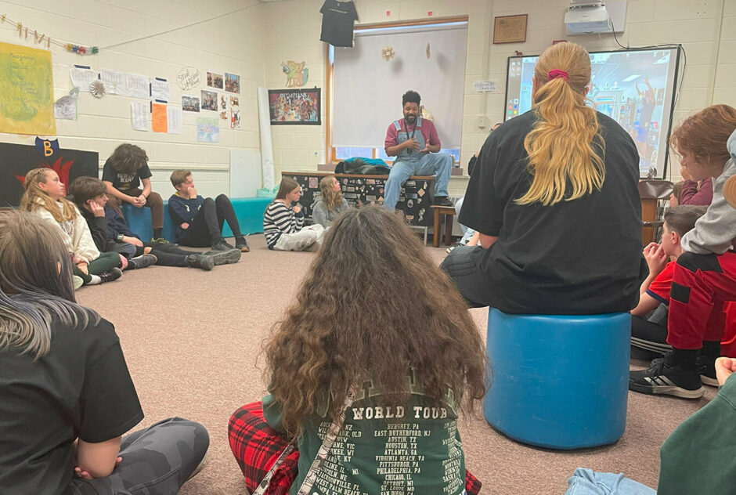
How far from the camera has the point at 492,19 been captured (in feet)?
18.8

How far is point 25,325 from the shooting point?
2.78 ft

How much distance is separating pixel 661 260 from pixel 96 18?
4.96 m

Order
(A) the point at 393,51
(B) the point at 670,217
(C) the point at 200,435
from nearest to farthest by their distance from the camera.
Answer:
(C) the point at 200,435 < (B) the point at 670,217 < (A) the point at 393,51

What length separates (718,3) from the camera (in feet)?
16.2

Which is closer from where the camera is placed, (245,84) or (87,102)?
(87,102)

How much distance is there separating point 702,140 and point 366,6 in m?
5.21

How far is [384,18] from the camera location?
20.6ft

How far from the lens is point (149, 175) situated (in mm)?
4840

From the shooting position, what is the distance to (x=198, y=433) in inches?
52.9

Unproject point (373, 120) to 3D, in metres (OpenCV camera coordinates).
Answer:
(0.06, -1.59, 6.61)

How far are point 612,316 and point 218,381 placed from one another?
1.41 metres

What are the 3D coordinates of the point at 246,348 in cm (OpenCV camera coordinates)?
(-55, 46, 240)

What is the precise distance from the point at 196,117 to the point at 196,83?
1.22 ft

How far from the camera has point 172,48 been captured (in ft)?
18.3

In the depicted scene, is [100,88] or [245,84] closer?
[100,88]

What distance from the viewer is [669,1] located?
5.10 metres

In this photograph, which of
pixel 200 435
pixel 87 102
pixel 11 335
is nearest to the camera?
pixel 11 335

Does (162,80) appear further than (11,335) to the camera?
Yes

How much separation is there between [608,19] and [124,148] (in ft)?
15.5

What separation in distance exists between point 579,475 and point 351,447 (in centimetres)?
85

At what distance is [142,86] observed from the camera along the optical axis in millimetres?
5262

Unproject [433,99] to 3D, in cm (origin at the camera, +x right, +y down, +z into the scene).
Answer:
(76, -173, 618)
